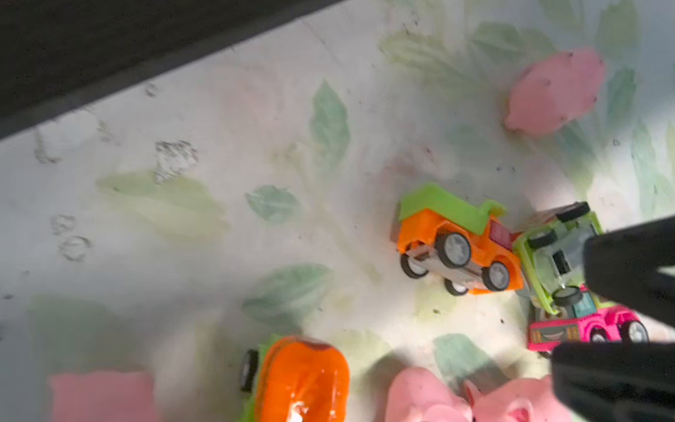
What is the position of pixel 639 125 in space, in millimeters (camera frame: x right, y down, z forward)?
(184, -49, 253)

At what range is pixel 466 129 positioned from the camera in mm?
201

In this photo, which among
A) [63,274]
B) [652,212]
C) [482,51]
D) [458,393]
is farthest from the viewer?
[652,212]

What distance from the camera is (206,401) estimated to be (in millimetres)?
142

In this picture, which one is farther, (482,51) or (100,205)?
(482,51)

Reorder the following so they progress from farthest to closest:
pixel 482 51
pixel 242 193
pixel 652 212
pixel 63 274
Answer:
pixel 652 212
pixel 482 51
pixel 242 193
pixel 63 274

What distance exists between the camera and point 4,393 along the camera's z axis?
0.123 meters

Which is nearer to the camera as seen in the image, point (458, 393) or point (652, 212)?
point (458, 393)

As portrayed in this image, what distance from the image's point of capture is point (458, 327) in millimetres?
183

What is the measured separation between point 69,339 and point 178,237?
0.137ft

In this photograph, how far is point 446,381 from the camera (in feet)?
0.582

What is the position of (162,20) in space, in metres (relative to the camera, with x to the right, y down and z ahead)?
(-0.061, -0.062, 0.143)

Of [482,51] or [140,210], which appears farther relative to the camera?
[482,51]

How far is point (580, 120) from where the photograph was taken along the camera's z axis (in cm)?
23.3

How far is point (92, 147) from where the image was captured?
13.9 centimetres

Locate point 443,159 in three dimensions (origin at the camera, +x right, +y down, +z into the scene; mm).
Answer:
(49, -22, 193)

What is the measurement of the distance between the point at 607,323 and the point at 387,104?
0.422ft

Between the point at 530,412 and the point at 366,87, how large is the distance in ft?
0.445

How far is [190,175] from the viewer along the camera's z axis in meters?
0.150

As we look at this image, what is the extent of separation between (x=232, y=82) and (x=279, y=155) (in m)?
0.032

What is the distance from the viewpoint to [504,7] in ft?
0.729

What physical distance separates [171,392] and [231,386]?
0.019m

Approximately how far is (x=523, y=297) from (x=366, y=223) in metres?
0.087
